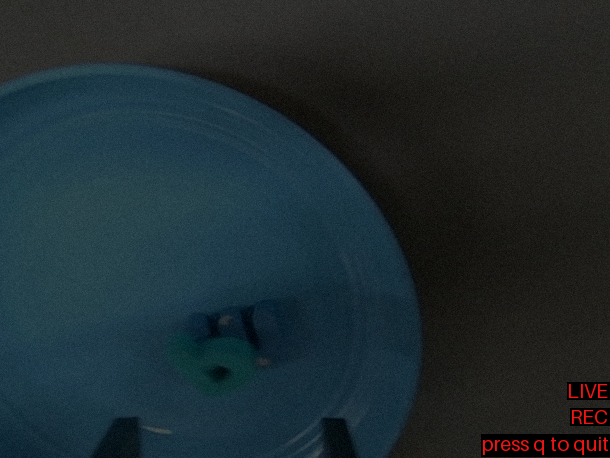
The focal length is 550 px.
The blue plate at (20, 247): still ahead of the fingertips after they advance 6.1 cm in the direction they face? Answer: no
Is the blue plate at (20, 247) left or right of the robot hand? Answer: Relative to the gripper, the blue plate at (20, 247) is on the left.
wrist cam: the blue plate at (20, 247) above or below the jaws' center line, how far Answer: In the wrist view, the vertical jog that puts the tool tip in line with the blue plate at (20, 247) is 5.5 cm up.
